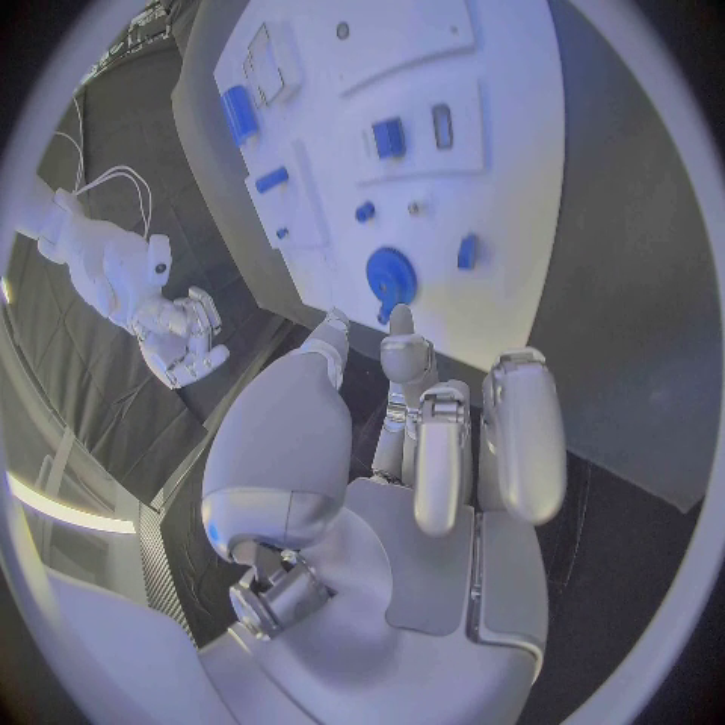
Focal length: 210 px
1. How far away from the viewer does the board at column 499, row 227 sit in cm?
12.0 centimeters
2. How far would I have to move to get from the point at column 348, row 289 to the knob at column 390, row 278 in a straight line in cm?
10.3 centimeters
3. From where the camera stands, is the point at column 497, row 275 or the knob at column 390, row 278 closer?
the point at column 497, row 275
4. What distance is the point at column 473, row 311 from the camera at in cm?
17.9 centimeters
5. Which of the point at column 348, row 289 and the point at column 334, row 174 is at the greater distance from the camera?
the point at column 348, row 289
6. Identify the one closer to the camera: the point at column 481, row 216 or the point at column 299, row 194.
the point at column 481, row 216
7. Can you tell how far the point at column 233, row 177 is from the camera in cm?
29.3 centimeters
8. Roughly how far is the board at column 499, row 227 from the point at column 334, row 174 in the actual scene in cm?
16.1 centimeters
